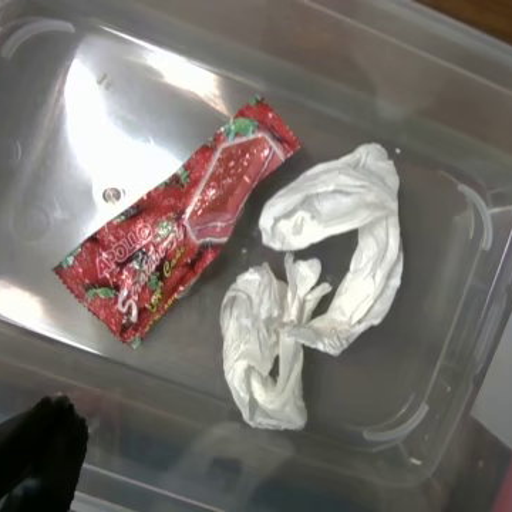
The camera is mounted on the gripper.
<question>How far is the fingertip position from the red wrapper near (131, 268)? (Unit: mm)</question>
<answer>159 millimetres.</answer>
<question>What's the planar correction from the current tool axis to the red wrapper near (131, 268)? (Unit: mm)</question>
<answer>Left by 85 millimetres, down by 32 millimetres.</answer>
